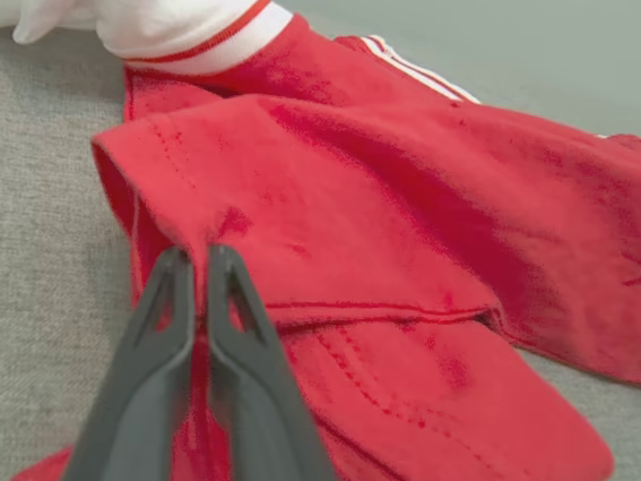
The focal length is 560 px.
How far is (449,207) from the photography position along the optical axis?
17.4 cm

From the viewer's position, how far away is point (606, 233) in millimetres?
197

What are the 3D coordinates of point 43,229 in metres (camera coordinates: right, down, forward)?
(-0.073, -0.003, 0.137)

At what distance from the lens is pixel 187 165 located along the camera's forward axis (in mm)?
125

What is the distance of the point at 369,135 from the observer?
16.4 cm

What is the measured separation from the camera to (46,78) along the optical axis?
0.583 ft

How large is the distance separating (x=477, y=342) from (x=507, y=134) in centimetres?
7.6

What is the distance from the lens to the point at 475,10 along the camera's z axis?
0.742 meters

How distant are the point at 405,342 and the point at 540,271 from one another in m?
0.068

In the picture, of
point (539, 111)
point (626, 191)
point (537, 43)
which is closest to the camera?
point (626, 191)

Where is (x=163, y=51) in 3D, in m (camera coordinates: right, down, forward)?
(-0.049, -0.062, 0.170)

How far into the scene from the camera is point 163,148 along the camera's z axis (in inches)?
4.85

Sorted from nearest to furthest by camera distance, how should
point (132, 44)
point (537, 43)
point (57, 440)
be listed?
1. point (57, 440)
2. point (132, 44)
3. point (537, 43)

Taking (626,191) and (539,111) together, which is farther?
(539,111)

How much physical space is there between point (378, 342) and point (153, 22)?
0.378 feet

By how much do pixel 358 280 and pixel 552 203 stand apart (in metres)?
0.082

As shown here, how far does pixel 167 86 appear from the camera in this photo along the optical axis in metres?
0.182

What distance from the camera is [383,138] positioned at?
0.543ft

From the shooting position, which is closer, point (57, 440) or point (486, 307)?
point (57, 440)

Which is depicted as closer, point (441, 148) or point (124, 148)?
point (124, 148)

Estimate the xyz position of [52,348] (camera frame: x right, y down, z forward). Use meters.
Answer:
(-0.061, 0.025, 0.118)

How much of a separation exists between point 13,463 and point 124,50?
12.8 cm

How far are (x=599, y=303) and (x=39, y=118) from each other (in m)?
0.190
